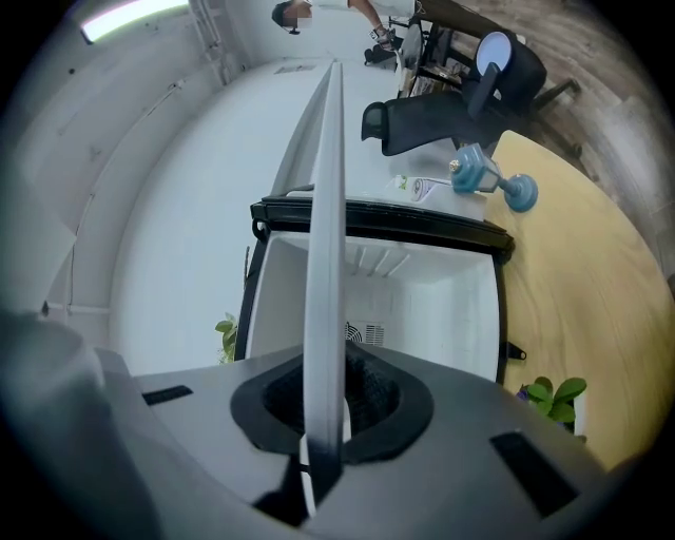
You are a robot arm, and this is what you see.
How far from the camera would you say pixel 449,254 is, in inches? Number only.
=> 9.5
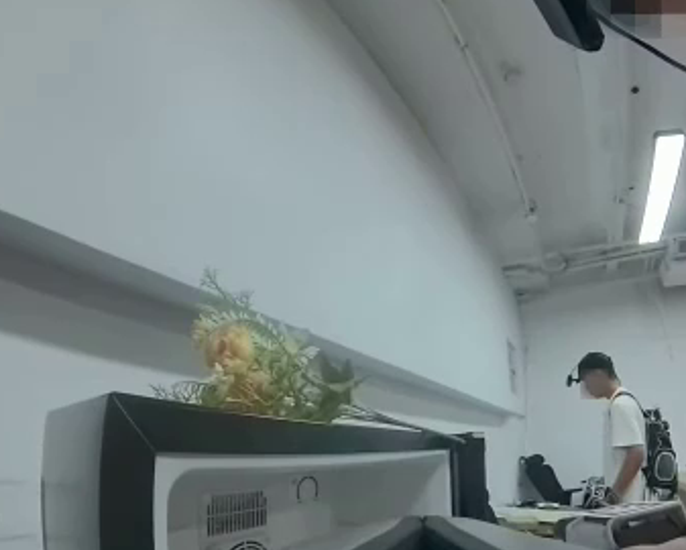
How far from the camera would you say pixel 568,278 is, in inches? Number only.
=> 116.1
